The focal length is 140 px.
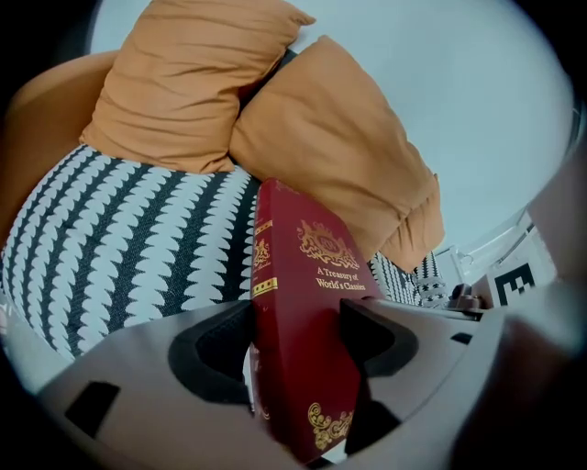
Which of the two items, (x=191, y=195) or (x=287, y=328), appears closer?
(x=287, y=328)

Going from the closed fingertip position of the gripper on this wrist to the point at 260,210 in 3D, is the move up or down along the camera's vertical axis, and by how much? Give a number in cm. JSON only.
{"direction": "up", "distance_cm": 7.2}

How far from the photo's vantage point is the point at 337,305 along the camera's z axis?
96 millimetres

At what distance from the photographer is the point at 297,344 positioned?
0.064 meters

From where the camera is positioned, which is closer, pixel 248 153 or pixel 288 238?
pixel 288 238

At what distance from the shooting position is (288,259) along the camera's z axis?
0.094 m

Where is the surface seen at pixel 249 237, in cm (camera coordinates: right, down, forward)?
(-7.3, 0.5, 21.3)

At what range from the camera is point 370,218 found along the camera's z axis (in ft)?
0.971

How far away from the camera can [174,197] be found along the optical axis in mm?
165

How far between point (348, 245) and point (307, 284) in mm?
75

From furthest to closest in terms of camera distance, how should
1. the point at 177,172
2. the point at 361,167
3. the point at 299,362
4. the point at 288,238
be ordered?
1. the point at 361,167
2. the point at 177,172
3. the point at 288,238
4. the point at 299,362

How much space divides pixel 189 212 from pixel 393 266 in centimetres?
72.4

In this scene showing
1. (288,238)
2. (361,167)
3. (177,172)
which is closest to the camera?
(288,238)

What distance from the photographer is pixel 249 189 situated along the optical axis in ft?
0.859

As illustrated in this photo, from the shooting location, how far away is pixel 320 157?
0.227 m

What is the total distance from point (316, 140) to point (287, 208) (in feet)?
0.589

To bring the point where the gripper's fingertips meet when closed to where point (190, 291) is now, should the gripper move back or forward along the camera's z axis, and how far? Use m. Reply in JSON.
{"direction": "forward", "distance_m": 0.022}

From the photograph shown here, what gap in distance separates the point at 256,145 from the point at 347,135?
0.168m

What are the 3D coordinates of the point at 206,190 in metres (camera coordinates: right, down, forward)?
(-0.147, -0.073, 0.203)

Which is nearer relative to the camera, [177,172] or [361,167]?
[177,172]

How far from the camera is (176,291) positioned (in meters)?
0.122

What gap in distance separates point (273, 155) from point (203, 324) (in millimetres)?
267

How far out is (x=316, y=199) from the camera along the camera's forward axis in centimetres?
26.8

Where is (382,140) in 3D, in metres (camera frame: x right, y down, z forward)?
(0.161, -0.173, 0.203)

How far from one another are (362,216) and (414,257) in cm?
53.1

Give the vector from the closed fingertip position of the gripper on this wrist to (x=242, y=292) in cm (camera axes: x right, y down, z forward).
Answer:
(-7.7, 2.4, 5.9)

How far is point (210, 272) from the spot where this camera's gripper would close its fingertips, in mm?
123
